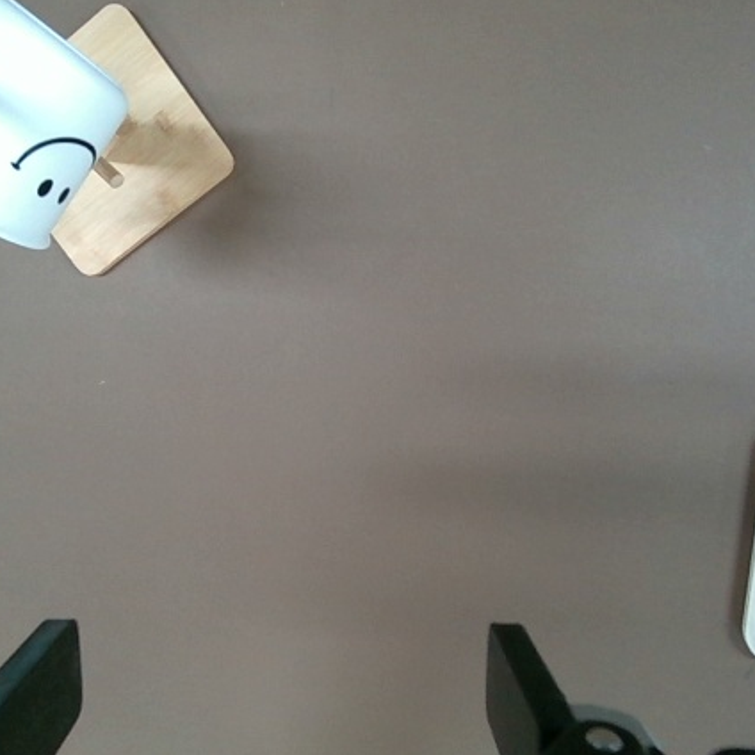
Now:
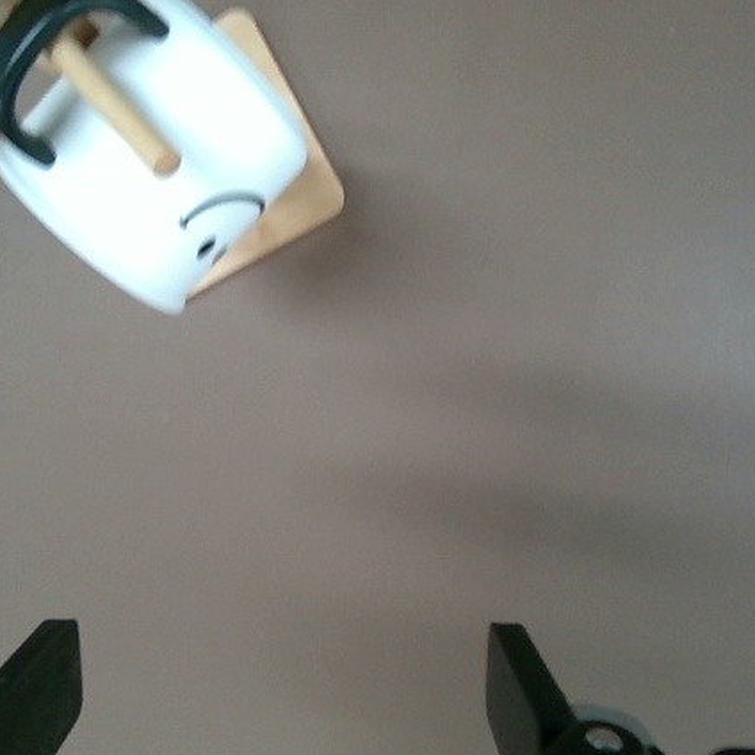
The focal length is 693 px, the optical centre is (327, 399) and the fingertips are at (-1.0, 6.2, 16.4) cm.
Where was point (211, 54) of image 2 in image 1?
[13, 22]
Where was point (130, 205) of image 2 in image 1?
out of view
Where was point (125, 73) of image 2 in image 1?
out of view
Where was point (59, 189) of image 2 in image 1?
out of view
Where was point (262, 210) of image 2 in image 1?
[97, 155]
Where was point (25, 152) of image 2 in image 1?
out of view
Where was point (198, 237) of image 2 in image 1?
[35, 178]
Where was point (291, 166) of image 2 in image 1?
[108, 113]
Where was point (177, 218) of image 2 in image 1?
[9, 162]
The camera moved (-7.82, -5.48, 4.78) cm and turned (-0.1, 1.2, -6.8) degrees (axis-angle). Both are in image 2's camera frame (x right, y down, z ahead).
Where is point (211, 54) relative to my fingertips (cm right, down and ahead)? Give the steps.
Same point in image 1: (13, 22)
Lens distortion: small
With the camera's turn undone = (13, 22) rotated by (0.1, -1.2, 6.8) degrees = (43, -19)
Shift in x = 43 - 211 = -168 px
Pixels from centre = 43 - 327 = -284 px
Depth = (focal length * move right - pixels from centre * move ahead) / shift = (693 * (-7.82) - (-284) * 4.78) / (-168) = (-5419.26 - (-1357.52)) / (-168) = -4061.74 / (-168) = 24.2 cm
Right of the camera: about -4.1 cm
Down from the camera: about -12.2 cm
From the fingertips = (right, down, depth) - fingertips = (-4.1, -12.2, 24.2) - (-1.0, 6.2, 16.4) = (-3.1, -18.4, 7.8) cm
Between the fingers? no
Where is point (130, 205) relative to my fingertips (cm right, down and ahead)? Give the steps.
Same point in image 1: out of view, so can't triangulate
Depth by eye: about 24.3 cm
Right of the camera = (x - centre x) * depth / focal length = (130 - 327) * 24.3 / 693 = -6.9 cm
Down from the camera = (y - centre y) * depth / focal length = (205 - 399) * 24.3 / 693 = -6.8 cm
From the fingertips = (right, down, depth) - fingertips = (-6.9, -6.8, 24.3) - (-1.0, 6.2, 16.4) = (-5.9, -13.0, 7.9) cm
Between the fingers? no
